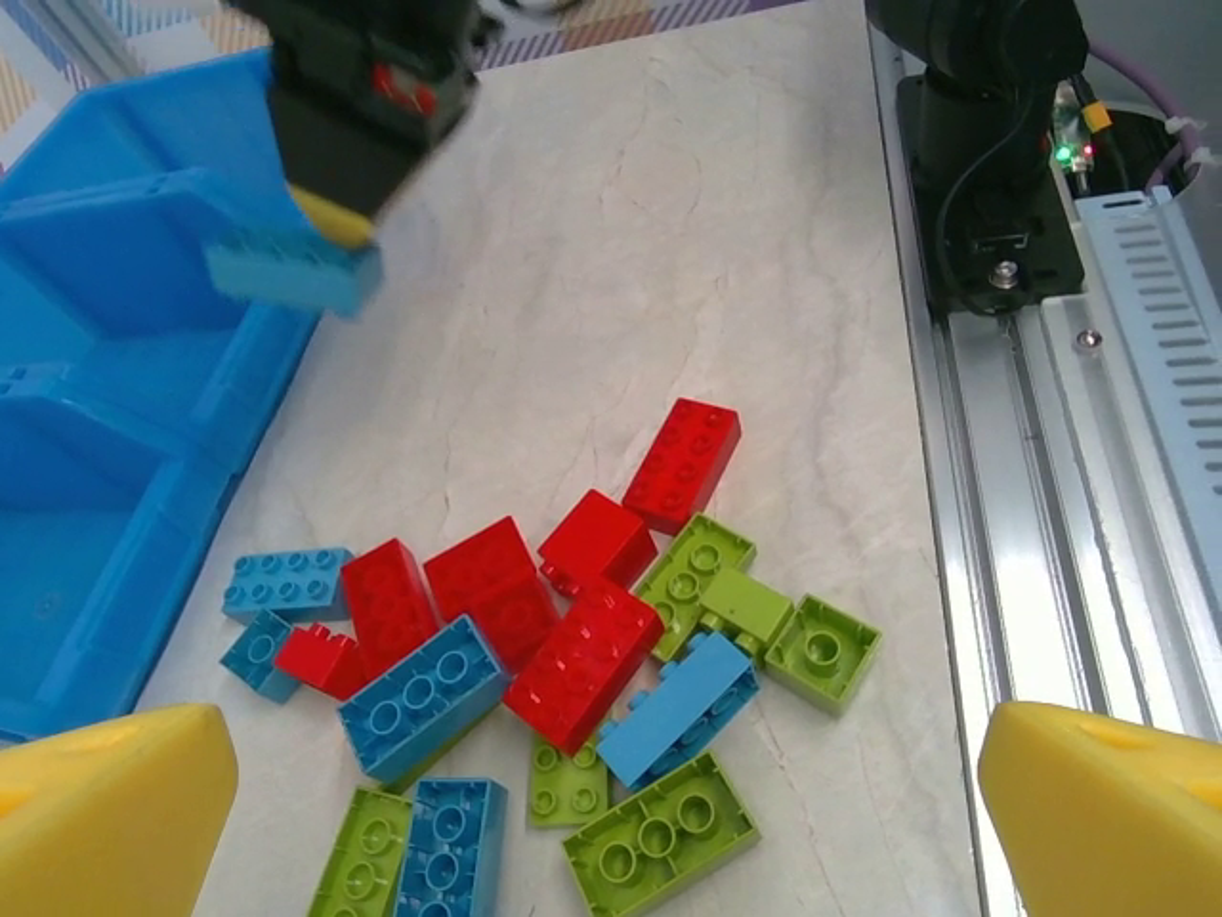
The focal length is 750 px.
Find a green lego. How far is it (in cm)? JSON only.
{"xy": [669, 835], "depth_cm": 26.4}
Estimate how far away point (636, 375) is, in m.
0.410
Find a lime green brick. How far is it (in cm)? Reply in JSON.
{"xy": [358, 883], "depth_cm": 28.9}
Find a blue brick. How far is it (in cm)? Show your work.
Position in the image: (673, 721)
Edges: (615, 773), (740, 652)
Apparent size = √((740 - 615)² + (773 - 652)²) = 174 px
Actual size ≈ 6.2 cm
Distance = focal length × actual size / apparent size = 750 × 6.2 / 174 = 26.7 cm
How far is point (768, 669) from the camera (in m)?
0.289
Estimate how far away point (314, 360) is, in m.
0.493
